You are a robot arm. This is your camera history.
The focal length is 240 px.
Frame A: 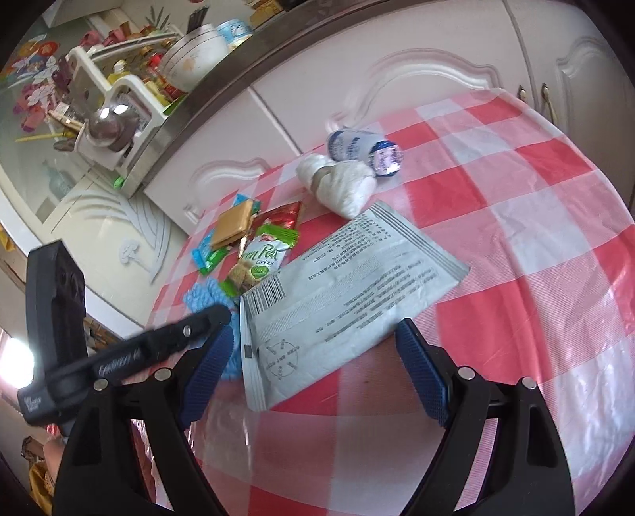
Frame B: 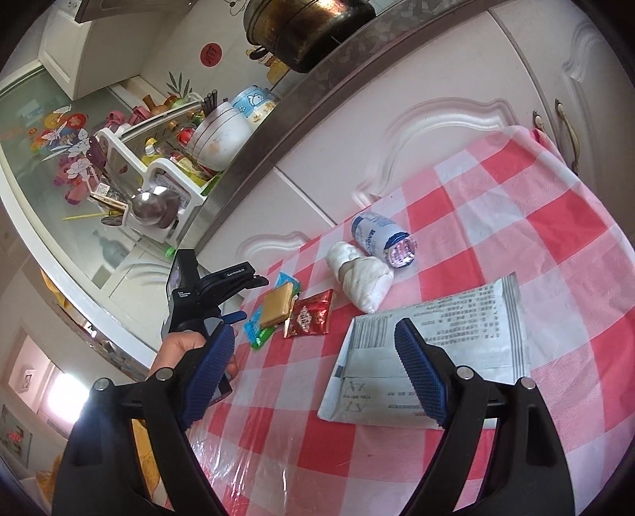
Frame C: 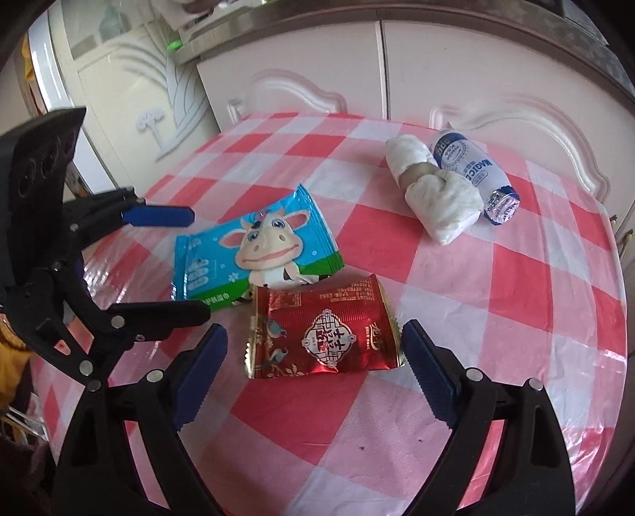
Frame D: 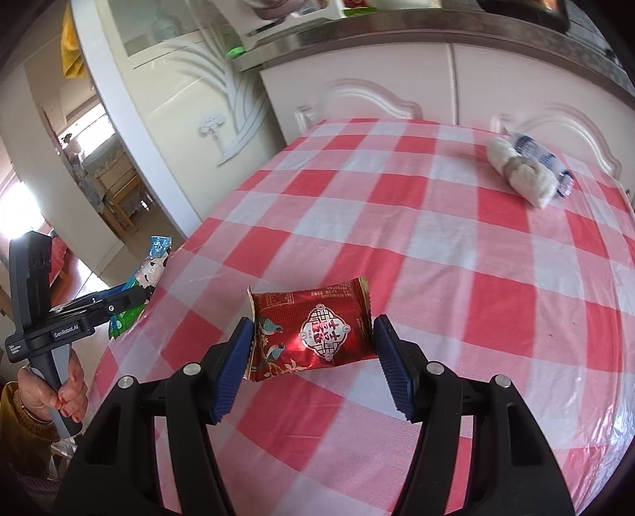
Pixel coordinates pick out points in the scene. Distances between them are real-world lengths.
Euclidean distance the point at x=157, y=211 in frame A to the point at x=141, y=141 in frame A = 10.6 inches.
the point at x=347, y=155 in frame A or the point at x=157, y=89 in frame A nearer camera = The point at x=347, y=155 in frame A.
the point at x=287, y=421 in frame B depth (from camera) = 7.8 inches.
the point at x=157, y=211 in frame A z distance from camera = 23.3 inches.
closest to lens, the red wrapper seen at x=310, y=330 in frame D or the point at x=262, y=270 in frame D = The red wrapper seen at x=310, y=330 in frame D.
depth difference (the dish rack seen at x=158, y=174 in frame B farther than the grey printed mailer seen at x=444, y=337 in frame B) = 12.2 inches.
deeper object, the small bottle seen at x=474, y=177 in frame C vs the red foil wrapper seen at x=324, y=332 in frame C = The small bottle.
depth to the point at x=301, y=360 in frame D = 4.3 inches.
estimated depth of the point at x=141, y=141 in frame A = 14.4 inches.
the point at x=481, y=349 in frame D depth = 4.6 inches.
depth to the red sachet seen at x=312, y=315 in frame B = 10.4 inches.
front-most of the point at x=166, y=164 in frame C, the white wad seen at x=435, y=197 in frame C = The white wad seen at x=435, y=197 in frame C.
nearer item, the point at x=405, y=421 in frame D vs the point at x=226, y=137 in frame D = The point at x=405, y=421 in frame D.
